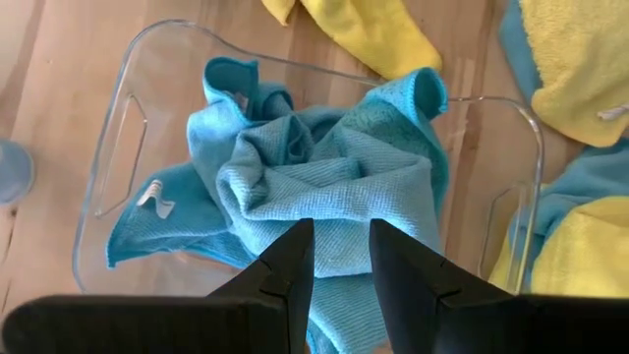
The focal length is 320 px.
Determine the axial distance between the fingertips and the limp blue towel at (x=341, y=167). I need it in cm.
8.6 centimeters

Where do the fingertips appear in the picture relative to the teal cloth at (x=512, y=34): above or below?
below

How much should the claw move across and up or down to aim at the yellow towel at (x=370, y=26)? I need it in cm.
right 3.7 centimeters, up 8.8 centimeters

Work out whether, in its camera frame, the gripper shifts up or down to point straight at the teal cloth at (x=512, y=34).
up

